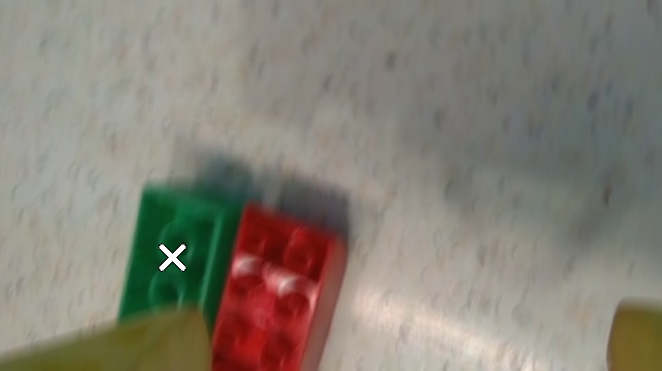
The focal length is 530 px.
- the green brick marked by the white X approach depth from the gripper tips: 7 centimeters
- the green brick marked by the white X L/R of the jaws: left
